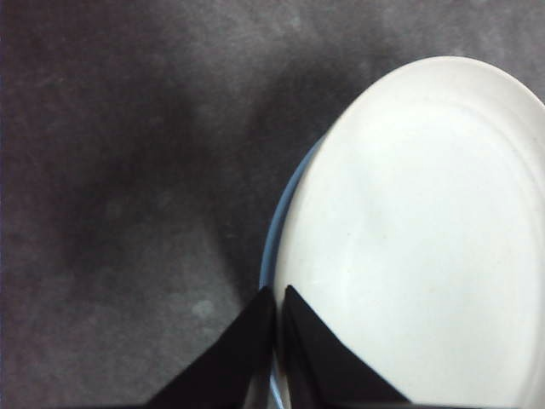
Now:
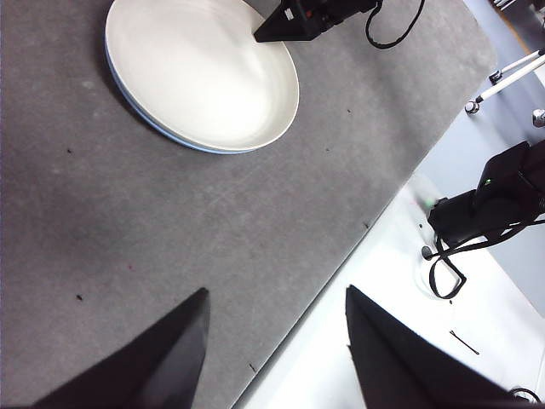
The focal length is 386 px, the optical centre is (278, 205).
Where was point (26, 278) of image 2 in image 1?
out of view
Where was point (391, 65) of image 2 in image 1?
out of view
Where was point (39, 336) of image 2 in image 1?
out of view
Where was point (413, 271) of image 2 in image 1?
out of view
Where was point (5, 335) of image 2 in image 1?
out of view
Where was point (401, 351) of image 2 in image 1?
on the gripper
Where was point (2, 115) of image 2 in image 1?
[12, 388]
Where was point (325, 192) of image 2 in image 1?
out of view
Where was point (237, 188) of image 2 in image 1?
out of view
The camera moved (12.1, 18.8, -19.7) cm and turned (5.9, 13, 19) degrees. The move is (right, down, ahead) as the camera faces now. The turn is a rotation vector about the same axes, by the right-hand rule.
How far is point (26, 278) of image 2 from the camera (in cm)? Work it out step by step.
Same point in image 1: out of view, so can't triangulate
Estimated depth ≈ 28.5 cm
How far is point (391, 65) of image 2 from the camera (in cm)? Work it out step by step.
Same point in image 1: out of view, so can't triangulate
Estimated depth ≈ 61.1 cm
